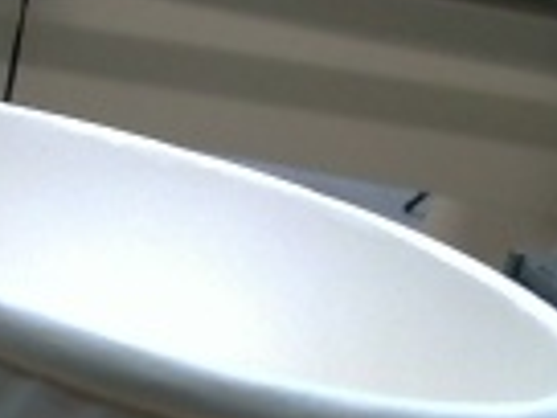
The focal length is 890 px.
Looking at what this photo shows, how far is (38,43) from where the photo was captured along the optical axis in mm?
1388

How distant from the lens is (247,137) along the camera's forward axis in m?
1.527

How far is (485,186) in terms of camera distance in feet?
5.412

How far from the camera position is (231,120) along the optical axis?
1508 millimetres

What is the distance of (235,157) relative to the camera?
1.536 meters

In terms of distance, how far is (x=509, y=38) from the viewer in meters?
1.541

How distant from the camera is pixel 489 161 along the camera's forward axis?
1630 millimetres
